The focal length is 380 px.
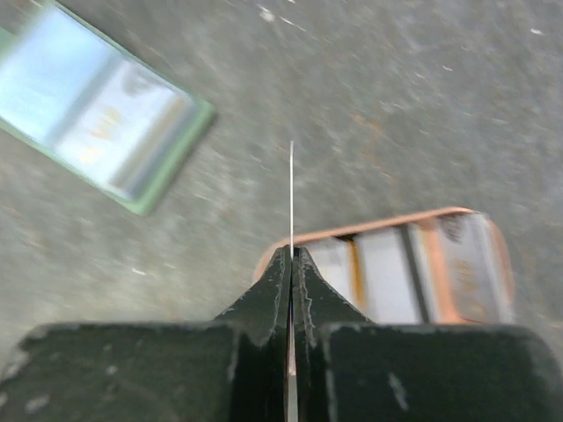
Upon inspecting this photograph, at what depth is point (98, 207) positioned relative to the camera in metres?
0.303

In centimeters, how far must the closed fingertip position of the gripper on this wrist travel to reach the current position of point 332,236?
15.4

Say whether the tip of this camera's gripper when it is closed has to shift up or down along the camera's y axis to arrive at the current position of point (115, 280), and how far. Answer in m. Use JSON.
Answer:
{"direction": "down", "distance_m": 0.037}

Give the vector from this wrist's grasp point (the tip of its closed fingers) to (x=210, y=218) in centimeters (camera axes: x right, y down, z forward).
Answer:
(-6.1, -1.1, 15.9)

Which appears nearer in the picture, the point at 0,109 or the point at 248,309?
the point at 248,309

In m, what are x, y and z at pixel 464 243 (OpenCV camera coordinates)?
(0.142, 0.025, 0.290)

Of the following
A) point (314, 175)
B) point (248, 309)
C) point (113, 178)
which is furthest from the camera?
point (314, 175)

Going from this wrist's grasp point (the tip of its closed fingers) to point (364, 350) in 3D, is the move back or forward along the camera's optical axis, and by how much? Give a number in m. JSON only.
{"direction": "back", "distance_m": 0.118}

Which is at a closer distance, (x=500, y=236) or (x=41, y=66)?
(x=41, y=66)

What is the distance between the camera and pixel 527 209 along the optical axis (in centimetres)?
33.0

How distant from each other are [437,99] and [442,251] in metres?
0.133

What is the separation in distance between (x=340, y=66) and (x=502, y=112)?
0.501 feet

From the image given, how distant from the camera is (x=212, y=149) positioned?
312 mm

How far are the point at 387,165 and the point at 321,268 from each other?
10.6 cm

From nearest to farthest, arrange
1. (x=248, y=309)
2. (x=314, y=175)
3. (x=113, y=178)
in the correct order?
1. (x=248, y=309)
2. (x=113, y=178)
3. (x=314, y=175)

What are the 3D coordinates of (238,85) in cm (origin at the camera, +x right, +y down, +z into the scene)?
(-3.5, -10.4, 31.7)

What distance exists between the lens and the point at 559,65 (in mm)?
340

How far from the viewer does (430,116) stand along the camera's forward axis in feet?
1.076

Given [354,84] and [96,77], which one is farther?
[354,84]

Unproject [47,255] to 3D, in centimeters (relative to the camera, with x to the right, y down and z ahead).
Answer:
(-18.0, 3.4, 29.8)

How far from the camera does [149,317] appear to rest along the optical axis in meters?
0.301

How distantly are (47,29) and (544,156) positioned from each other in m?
0.431

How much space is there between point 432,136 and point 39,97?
1.047 ft

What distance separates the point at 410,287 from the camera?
302 mm

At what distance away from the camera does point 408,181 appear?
1.060 feet

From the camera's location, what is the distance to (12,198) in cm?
29.8

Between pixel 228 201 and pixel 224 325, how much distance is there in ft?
0.916
